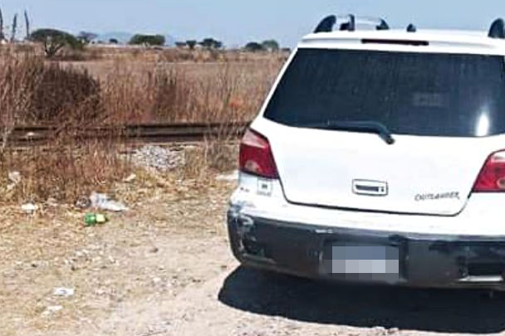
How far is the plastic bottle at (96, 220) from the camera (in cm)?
681.6
